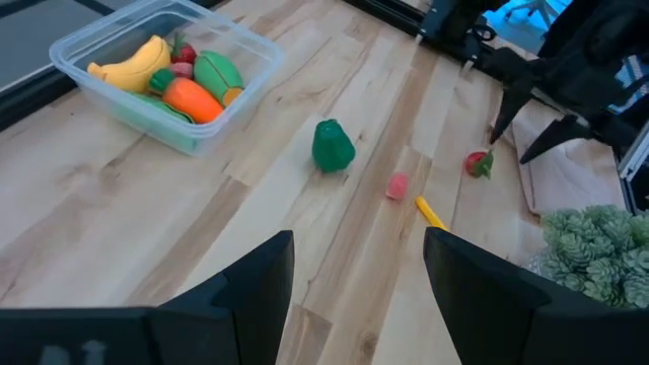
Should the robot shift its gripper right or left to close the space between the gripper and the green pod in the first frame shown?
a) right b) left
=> b
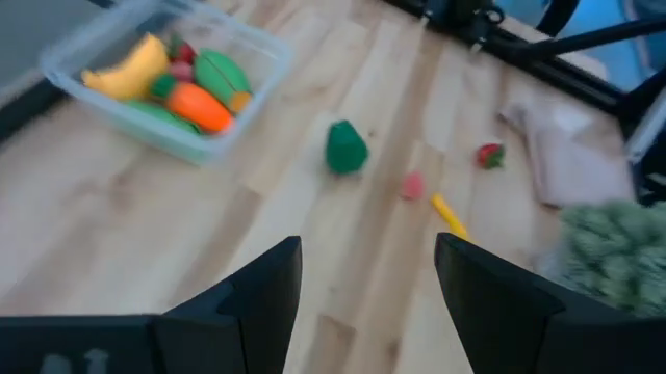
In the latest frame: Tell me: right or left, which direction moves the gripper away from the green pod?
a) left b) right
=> b
